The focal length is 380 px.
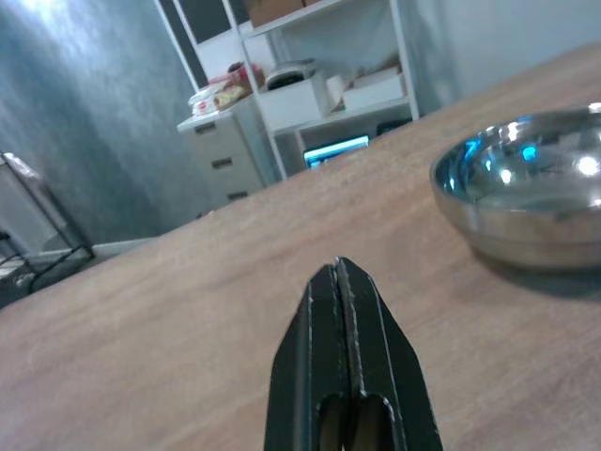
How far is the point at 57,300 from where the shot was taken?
0.46m

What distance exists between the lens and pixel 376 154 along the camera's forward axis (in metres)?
0.54

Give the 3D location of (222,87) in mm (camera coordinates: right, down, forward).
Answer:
(-252, -429, 1192)

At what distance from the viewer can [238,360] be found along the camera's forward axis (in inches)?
10.33

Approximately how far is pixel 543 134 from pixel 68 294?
0.53m

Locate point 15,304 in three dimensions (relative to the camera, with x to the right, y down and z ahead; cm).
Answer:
(-37.8, 10.7, 49.6)

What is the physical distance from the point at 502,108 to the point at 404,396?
56.3 cm

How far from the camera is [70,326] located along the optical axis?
39.2cm

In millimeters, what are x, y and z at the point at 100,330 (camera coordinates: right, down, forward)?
(-194, 103, 364)

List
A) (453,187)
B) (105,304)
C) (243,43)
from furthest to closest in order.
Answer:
(243,43), (105,304), (453,187)

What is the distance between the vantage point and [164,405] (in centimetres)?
24.8

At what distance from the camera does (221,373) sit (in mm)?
256

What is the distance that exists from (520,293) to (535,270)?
0.02 m

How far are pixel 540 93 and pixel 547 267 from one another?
1.359ft

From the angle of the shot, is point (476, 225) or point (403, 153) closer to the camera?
point (476, 225)

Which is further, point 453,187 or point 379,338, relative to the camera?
point 453,187

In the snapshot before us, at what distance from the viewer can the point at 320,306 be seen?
0.08m

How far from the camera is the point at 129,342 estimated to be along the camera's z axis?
32.9 centimetres

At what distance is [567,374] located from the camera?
0.581 ft

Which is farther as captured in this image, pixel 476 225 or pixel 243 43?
pixel 243 43

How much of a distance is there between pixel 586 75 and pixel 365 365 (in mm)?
639

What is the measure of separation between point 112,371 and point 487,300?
28.3cm

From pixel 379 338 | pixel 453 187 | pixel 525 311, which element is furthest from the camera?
pixel 453 187
